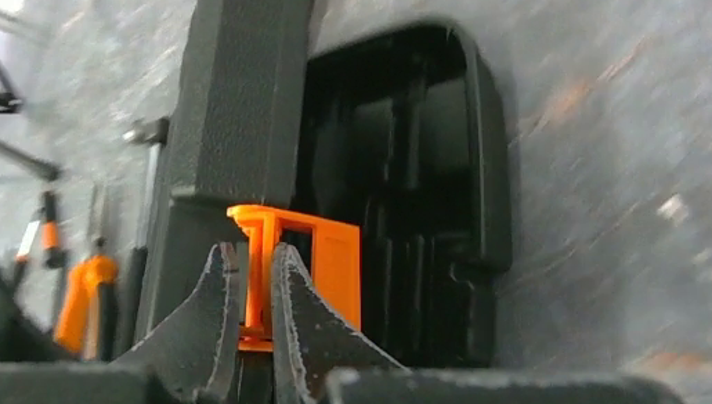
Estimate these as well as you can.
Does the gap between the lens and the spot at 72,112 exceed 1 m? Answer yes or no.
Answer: no
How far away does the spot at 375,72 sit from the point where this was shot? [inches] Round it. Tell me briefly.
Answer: From where the picture was taken, the spot at 375,72 is about 11 in away.
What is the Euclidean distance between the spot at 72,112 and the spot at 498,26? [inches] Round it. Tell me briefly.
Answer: The distance of the spot at 72,112 from the spot at 498,26 is about 19 in.
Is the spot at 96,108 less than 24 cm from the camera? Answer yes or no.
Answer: no
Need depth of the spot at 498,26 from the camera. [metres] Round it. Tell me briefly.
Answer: The distance from the camera to the spot at 498,26 is 0.27 m.
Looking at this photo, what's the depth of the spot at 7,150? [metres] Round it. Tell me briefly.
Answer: The spot at 7,150 sits 0.55 m from the camera.
